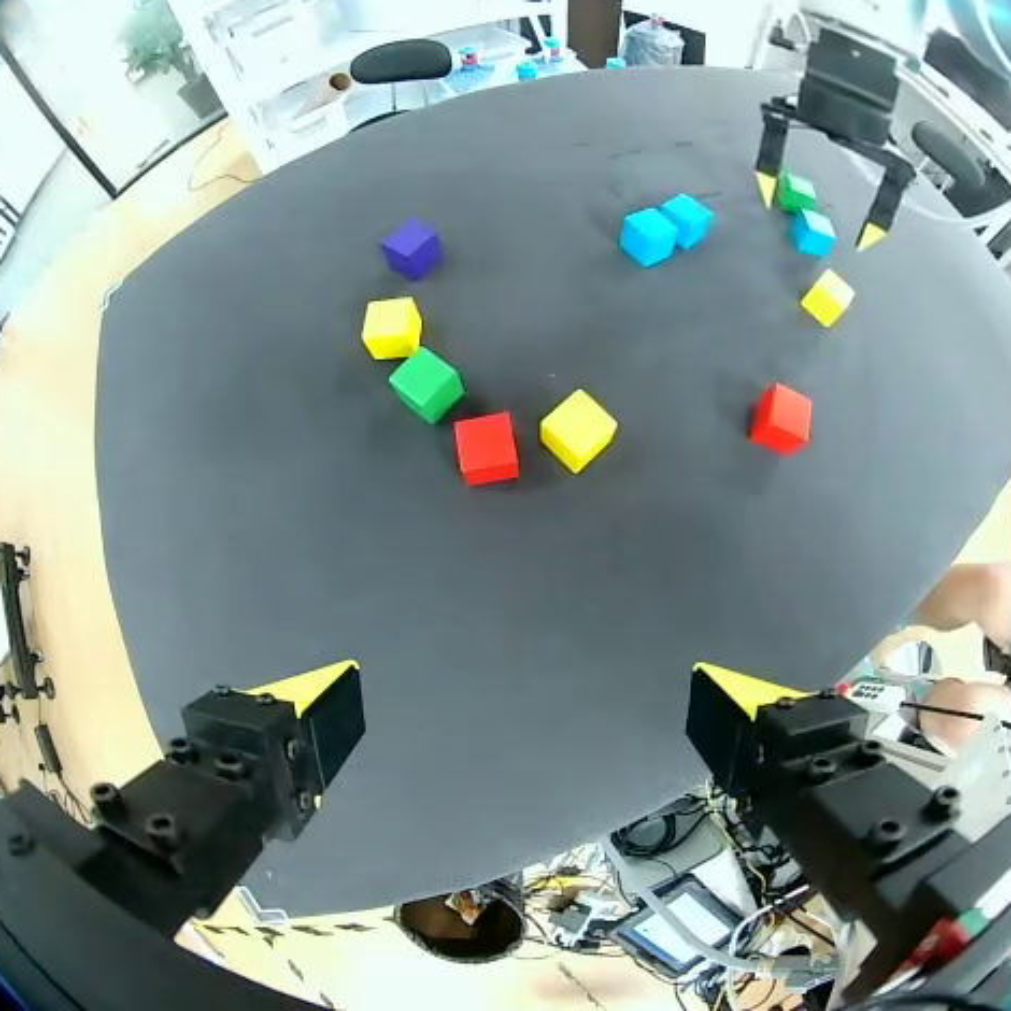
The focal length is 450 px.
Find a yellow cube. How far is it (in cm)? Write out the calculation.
Pixel: (577, 429)
Opposite edges: (554, 452), (600, 407)
Apparent size = √((600 − 554)² + (452 − 407)²) = 64 px
Physical size ≈ 3.6 cm
Depth = focal length × physical size ÷ apparent size = 450 × 3.6 ÷ 64 = 25.3 cm
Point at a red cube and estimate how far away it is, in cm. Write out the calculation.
Pixel: (487, 446)
Opposite edges: (480, 418), (492, 479)
Apparent size = √((492 − 480)² + (479 − 418)²) = 62 px
Physical size ≈ 3.4 cm
Depth = focal length × physical size ÷ apparent size = 450 × 3.4 ÷ 62 = 24.7 cm
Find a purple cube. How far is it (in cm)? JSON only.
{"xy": [414, 246], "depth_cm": 27.6}
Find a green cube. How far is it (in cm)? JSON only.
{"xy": [424, 381], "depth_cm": 25.0}
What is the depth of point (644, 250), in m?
0.286
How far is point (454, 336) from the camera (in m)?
0.290
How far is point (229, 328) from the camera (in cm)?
30.4
